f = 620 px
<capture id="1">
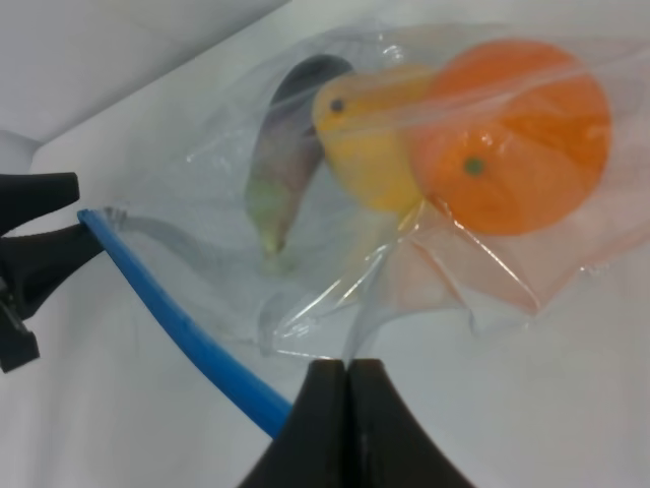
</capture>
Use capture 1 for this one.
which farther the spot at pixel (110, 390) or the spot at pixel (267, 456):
spot at pixel (110, 390)
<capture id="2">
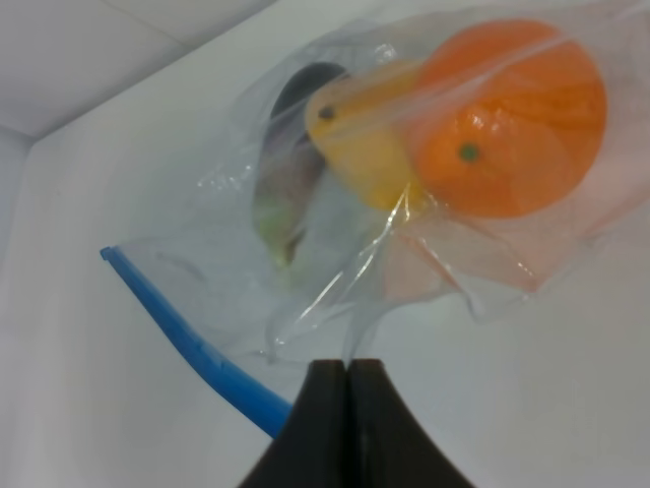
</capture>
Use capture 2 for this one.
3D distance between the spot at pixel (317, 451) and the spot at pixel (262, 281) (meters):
0.333
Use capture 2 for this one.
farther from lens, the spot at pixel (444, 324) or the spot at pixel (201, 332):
spot at pixel (201, 332)
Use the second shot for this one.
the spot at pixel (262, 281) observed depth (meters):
0.415
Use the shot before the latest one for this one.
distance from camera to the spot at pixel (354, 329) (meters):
0.351
